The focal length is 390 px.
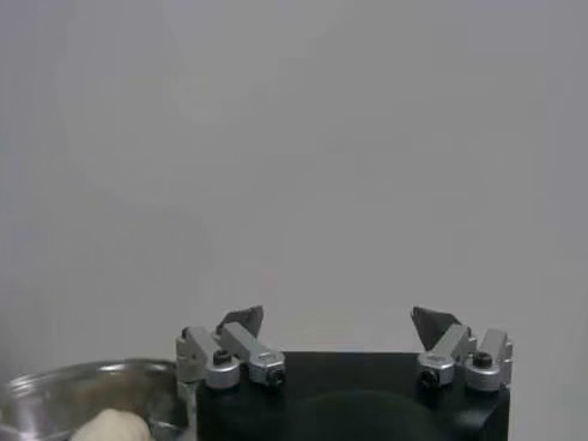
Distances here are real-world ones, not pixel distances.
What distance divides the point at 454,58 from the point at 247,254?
0.396 m

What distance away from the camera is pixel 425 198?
0.489m

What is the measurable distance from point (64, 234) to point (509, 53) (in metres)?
0.832

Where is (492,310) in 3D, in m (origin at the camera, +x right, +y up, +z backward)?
(0.242, -0.110, -0.459)

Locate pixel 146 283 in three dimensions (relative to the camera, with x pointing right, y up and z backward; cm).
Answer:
(-26.0, -11.1, -71.2)

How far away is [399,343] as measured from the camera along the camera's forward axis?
51.2cm

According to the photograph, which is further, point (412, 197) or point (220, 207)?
point (220, 207)

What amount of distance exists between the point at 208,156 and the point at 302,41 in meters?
0.227

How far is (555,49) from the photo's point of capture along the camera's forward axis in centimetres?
41.9

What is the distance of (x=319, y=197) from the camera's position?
55.6 centimetres

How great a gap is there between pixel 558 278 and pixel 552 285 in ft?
0.035

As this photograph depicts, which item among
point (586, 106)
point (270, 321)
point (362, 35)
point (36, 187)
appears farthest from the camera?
point (36, 187)

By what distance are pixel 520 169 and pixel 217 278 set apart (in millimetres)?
462

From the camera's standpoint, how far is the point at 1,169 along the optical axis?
90.3 centimetres

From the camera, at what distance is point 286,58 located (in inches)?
22.46

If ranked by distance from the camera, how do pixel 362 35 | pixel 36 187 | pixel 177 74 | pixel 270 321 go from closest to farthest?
pixel 362 35 → pixel 270 321 → pixel 177 74 → pixel 36 187

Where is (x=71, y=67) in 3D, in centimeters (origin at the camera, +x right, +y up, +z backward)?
(-42.6, 29.3, -77.8)

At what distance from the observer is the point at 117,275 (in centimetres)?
74.5

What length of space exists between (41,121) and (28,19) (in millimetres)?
207

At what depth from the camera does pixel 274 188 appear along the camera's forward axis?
0.586 metres

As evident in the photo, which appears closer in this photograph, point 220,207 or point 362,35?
point 362,35

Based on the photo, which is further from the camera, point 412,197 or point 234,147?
point 234,147

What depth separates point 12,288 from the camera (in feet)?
2.956
